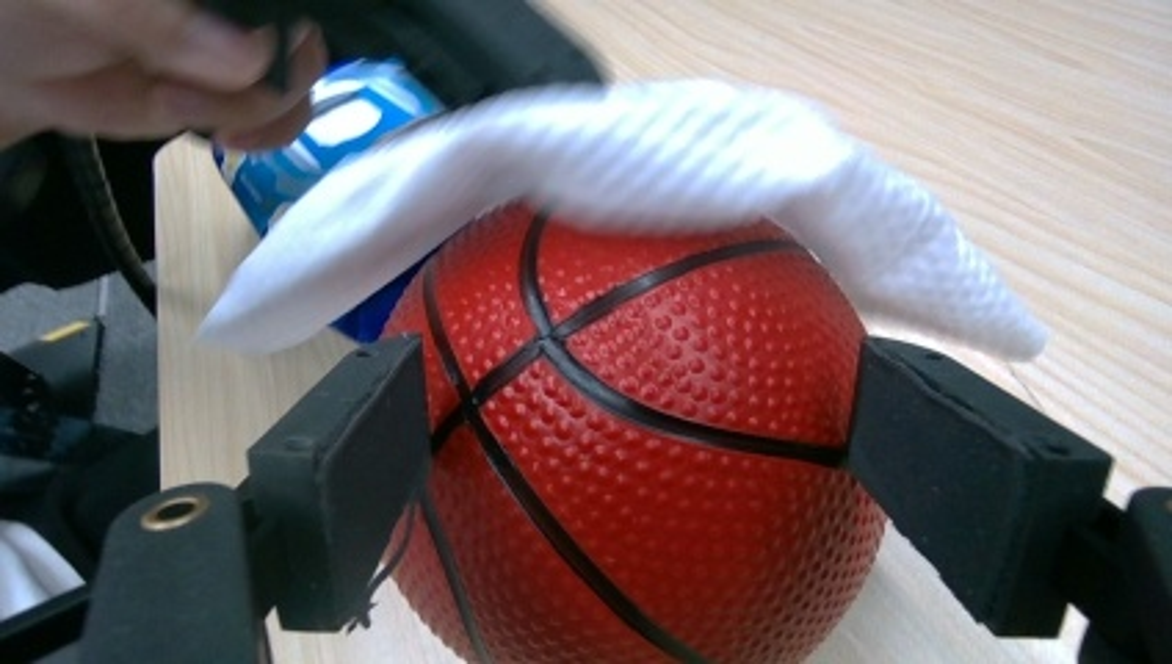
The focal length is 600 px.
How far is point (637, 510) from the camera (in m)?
0.084
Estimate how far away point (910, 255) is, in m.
0.126
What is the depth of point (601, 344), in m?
0.087
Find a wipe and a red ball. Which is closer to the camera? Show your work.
Wipe: at (673, 156), depth ≈ 10.8 cm
Red ball: at (639, 524), depth ≈ 8.4 cm
Compare the depths: 8.4 < 10.8
Answer: red ball
